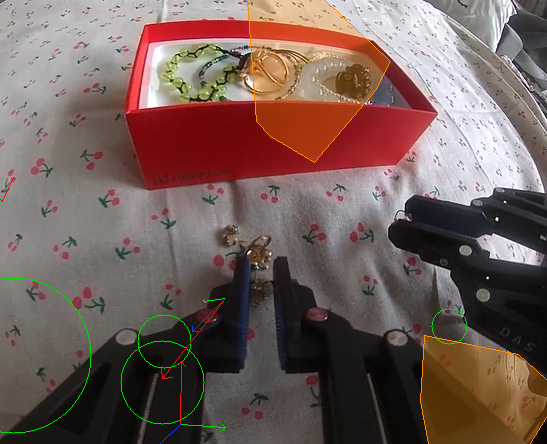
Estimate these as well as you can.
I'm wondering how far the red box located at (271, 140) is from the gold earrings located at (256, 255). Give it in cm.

5.7

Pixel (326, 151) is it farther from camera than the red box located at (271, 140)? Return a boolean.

true

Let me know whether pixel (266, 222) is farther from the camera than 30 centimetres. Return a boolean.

false

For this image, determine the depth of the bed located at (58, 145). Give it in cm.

11.7

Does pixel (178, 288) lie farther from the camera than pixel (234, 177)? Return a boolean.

false

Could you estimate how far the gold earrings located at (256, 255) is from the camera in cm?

12.8

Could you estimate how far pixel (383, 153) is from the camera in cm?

16.1

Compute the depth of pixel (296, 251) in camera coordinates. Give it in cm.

13.8

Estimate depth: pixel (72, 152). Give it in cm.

11.9

